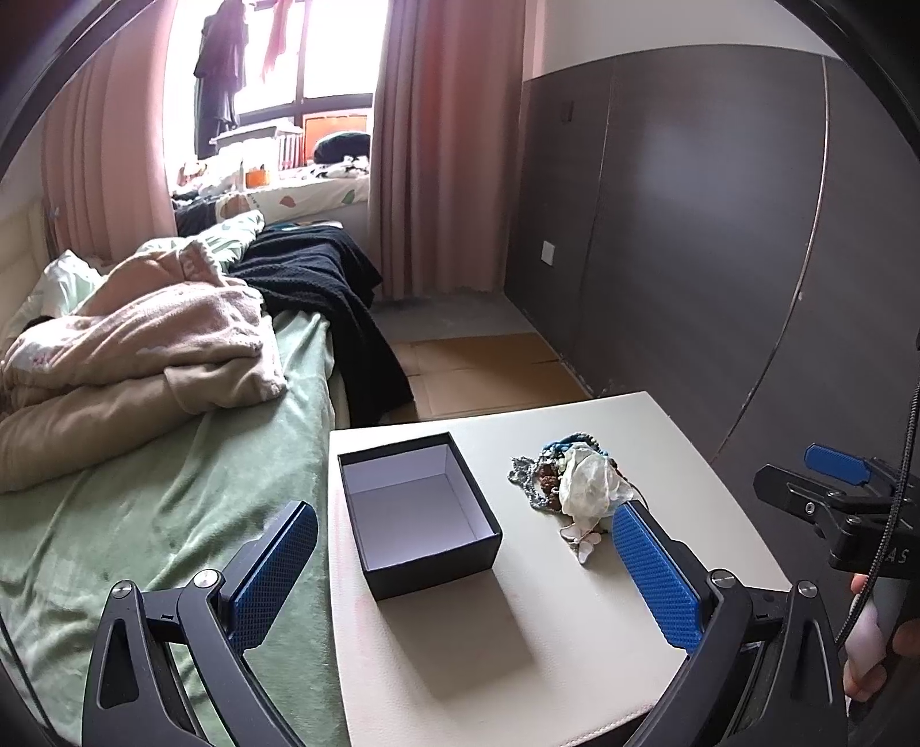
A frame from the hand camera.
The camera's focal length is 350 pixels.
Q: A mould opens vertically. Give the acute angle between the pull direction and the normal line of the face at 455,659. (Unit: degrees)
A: 0
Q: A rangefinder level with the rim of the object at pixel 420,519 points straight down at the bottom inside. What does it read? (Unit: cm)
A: 5.5
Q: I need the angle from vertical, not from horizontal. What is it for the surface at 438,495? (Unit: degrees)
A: 87
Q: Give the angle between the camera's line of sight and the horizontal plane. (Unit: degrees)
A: 35
